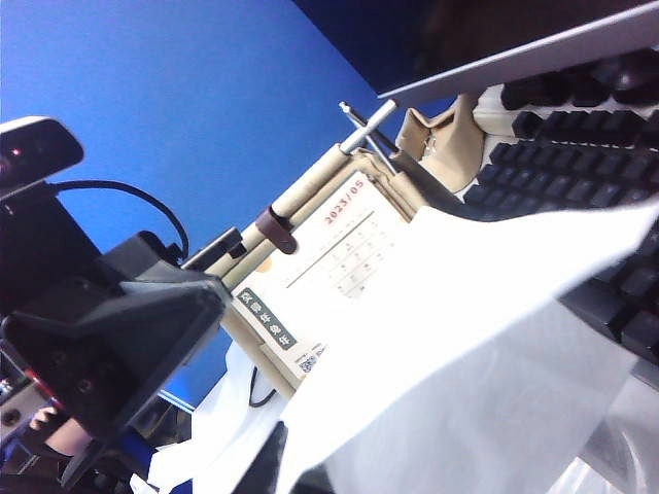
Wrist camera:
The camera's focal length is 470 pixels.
Of the spot at (98, 242) and the spot at (352, 218), the one farther from the camera is the spot at (98, 242).
How much farther the spot at (516, 138) is than the spot at (575, 139) from the camera: 114 mm.
Between the spot at (436, 129) and the spot at (110, 261), the greater distance from the camera belongs to the spot at (436, 129).
The real-world distance between the spot at (436, 129) and the spot at (98, 242) is approximately 422 mm.
The z-distance from the camera to the spot at (87, 64) is 483 mm.
